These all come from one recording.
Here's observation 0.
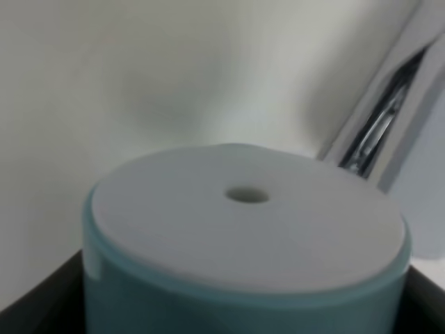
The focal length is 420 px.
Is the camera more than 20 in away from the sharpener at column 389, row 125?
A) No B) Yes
A
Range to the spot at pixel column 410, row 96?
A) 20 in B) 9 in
B
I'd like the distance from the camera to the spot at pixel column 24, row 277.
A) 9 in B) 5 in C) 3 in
A
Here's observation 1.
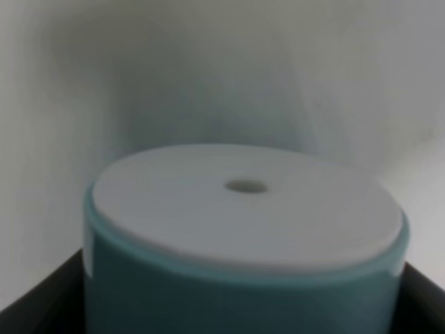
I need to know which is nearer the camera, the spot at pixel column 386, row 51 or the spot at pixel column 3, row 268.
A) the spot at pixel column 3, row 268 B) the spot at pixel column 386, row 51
B
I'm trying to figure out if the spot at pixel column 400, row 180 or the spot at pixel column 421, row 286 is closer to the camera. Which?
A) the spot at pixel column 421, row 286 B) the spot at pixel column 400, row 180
A
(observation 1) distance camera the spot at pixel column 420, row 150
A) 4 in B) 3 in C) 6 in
C
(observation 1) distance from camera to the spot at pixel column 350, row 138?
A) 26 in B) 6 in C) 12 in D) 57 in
B
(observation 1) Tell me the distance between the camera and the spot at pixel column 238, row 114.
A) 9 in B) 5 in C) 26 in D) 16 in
B
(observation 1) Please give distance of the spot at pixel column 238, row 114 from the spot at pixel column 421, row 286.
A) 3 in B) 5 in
A
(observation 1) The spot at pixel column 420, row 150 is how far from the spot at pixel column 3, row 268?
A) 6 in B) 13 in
A
